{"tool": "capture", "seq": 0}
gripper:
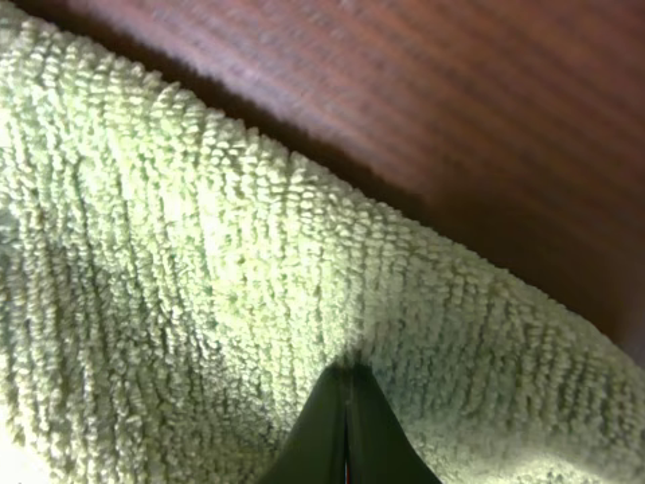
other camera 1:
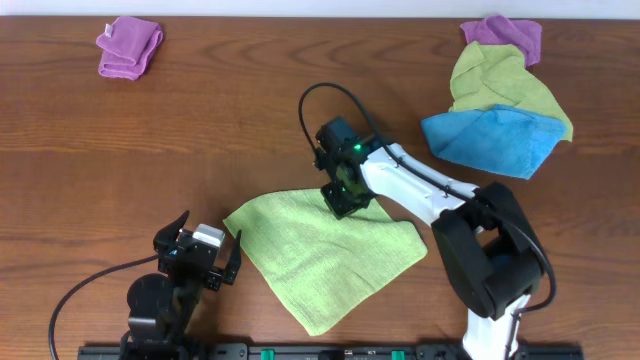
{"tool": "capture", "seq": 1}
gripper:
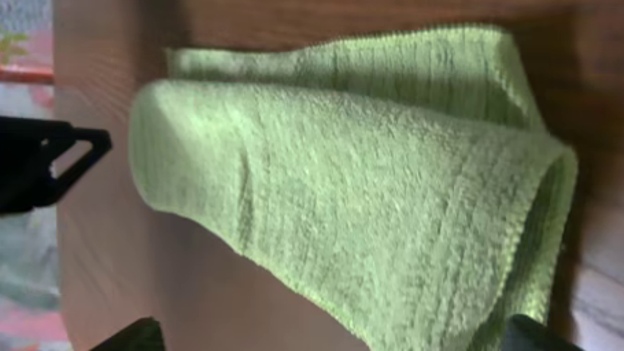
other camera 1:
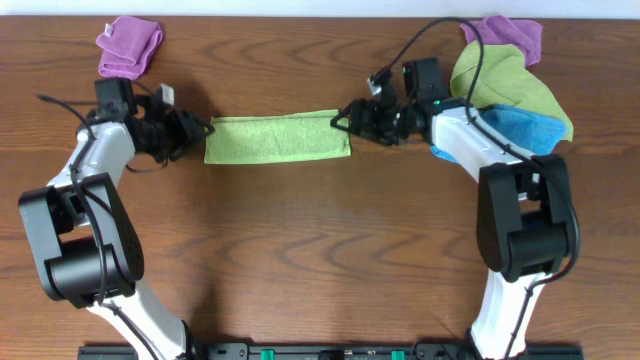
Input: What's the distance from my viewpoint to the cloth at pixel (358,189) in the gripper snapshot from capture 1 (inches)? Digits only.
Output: 6.3
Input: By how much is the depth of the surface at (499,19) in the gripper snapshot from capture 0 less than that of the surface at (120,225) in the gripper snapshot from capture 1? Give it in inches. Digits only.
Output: 16.8
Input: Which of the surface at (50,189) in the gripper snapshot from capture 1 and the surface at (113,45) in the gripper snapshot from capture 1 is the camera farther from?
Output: surface at (113,45) in the gripper snapshot from capture 1
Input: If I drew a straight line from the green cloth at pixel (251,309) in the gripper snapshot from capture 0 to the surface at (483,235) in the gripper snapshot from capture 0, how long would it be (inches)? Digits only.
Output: 1.9
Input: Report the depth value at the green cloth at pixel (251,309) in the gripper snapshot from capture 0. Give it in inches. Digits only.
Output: 3.6
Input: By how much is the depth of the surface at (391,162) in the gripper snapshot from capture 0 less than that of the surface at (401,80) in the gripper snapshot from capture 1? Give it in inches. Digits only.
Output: 3.5
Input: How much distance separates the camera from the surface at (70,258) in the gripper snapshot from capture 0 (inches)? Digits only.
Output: 3.8
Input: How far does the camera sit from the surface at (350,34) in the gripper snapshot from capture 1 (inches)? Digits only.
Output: 7.5
